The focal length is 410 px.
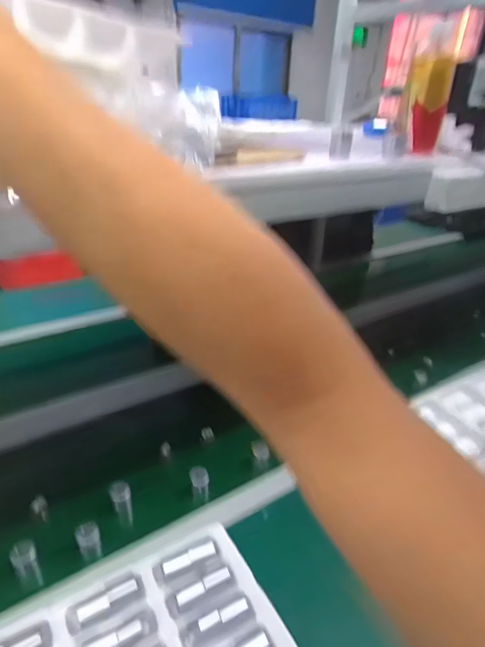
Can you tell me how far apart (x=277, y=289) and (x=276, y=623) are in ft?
1.533

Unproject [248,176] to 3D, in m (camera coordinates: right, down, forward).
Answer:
(0.008, -0.197, 0.551)

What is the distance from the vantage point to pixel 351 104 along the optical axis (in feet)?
4.144

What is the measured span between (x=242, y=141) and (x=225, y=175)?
49 millimetres

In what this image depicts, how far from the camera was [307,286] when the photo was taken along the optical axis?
0.197m

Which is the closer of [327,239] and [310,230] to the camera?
[310,230]

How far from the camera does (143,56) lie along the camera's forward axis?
38.3 cm

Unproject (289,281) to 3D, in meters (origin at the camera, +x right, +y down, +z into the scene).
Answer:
(0.022, -0.020, 0.196)

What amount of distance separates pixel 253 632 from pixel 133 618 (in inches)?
5.58

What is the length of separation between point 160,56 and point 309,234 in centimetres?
118.1

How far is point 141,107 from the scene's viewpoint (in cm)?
38.7

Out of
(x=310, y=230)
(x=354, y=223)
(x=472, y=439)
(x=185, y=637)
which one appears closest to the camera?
(x=185, y=637)

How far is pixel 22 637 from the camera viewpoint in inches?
18.08

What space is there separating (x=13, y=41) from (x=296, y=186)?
400mm

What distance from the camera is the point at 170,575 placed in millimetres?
531

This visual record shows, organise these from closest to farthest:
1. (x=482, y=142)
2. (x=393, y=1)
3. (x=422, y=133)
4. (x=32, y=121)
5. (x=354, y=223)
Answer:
1. (x=32, y=121)
2. (x=422, y=133)
3. (x=482, y=142)
4. (x=393, y=1)
5. (x=354, y=223)

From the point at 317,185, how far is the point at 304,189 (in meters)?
0.021

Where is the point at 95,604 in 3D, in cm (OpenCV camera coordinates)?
(-17.4, 33.4, 48.9)

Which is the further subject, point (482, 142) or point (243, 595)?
point (482, 142)

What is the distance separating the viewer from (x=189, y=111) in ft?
1.238

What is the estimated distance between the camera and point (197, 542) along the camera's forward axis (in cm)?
57.1

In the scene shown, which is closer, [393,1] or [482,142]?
[482,142]

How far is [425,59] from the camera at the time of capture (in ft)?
2.088
